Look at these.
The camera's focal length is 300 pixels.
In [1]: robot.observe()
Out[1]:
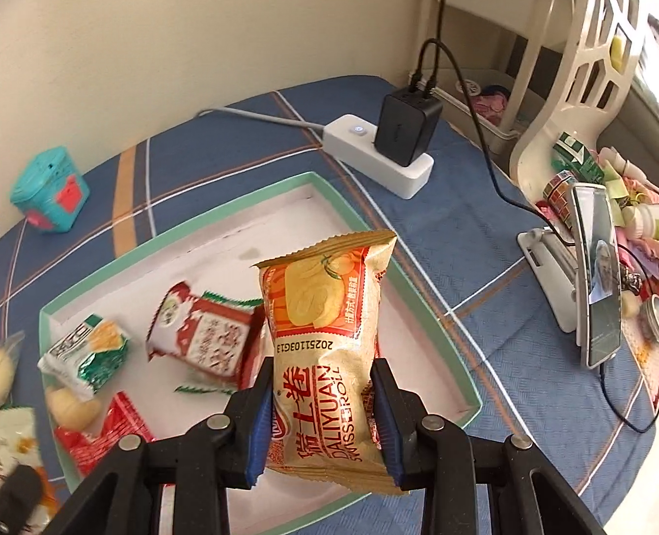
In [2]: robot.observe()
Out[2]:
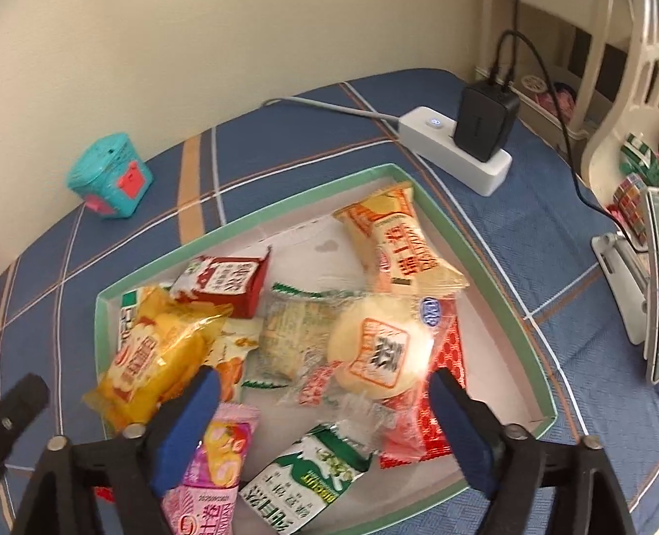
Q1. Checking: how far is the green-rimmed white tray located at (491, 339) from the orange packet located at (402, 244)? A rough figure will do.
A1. Around 4 inches

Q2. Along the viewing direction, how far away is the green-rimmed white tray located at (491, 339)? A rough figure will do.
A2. Around 7 inches

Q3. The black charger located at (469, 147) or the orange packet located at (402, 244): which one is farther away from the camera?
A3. The black charger

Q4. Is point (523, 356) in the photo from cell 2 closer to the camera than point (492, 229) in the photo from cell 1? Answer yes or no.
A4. Yes

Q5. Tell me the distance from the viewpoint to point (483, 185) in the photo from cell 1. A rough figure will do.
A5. Around 12 inches

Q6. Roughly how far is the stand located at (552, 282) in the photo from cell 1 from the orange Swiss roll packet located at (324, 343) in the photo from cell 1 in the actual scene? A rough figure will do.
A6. Around 10 inches

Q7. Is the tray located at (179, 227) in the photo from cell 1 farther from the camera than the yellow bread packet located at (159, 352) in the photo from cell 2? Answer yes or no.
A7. Yes

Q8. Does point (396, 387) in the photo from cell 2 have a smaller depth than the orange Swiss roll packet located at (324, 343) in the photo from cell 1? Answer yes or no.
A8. No

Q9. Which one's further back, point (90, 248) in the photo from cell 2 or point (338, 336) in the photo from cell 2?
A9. Point (90, 248) in the photo from cell 2

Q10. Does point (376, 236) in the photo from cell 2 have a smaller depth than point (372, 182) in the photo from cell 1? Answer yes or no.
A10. Yes

